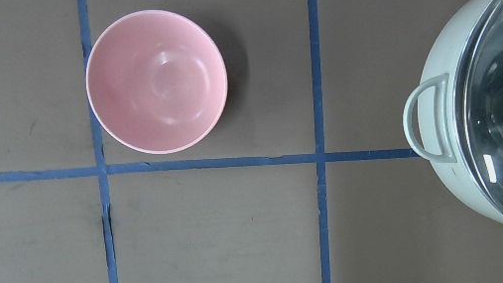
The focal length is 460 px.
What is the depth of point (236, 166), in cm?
50.0
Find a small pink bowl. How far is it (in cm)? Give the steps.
Location: (157, 71)
Edge pixels: (156, 10), (156, 153)
Apparent size = 153 - 10 = 143 px
Physical size ≈ 13.4 cm
Distance = focal length * physical size / apparent size = 460 * 13.4 / 143 = 43.1 cm
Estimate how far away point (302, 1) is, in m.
0.48
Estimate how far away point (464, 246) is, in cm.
51.2
